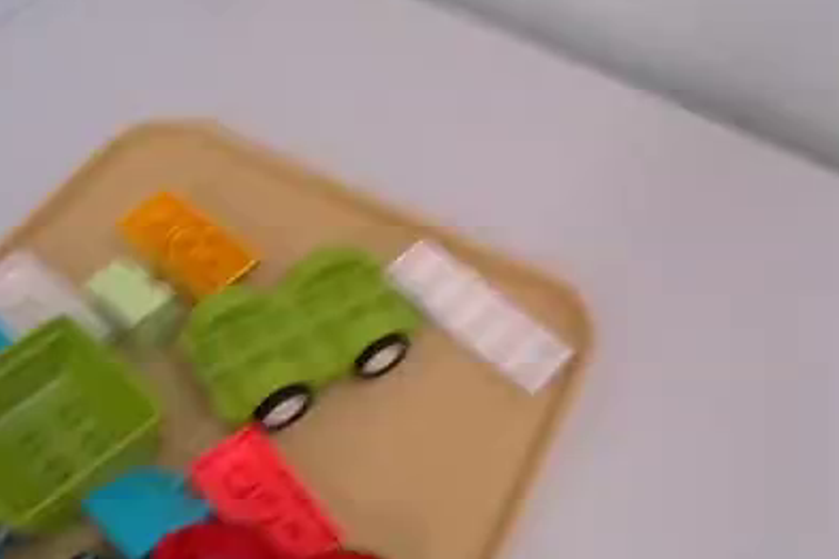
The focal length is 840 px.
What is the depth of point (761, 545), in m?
0.36
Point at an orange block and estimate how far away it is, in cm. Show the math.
Pixel: (165, 229)
Endpoints: (163, 272), (208, 218)
Apparent span = √((208 - 163)² + (272 - 218)²) = 70 px
Real span ≈ 3.2 cm
Depth = focal length · real span / apparent span = 840 · 3.2 / 70 = 38.4 cm
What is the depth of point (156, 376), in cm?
36.3
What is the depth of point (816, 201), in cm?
49.4
